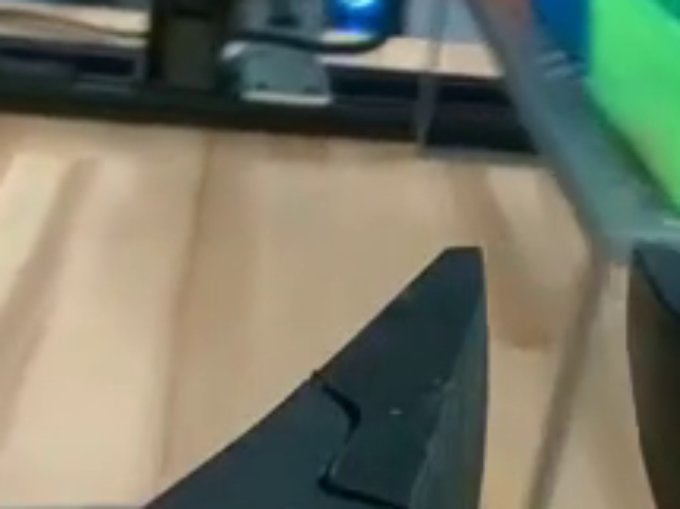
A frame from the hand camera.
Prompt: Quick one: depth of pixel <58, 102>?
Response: around 0.614 m

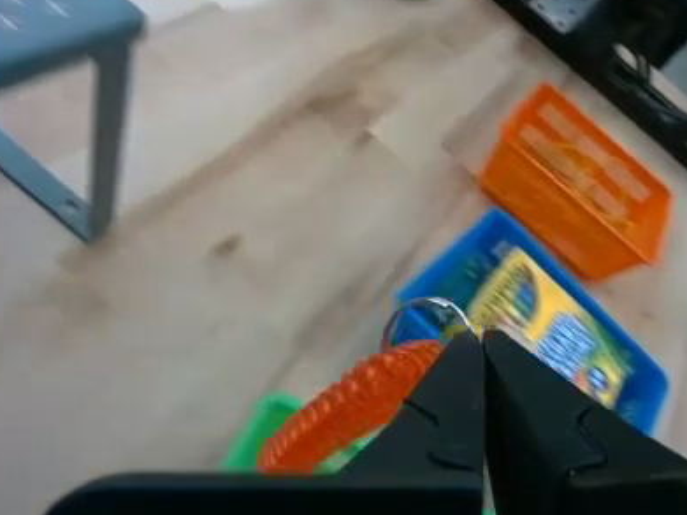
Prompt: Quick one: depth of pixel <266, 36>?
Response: around 0.438 m

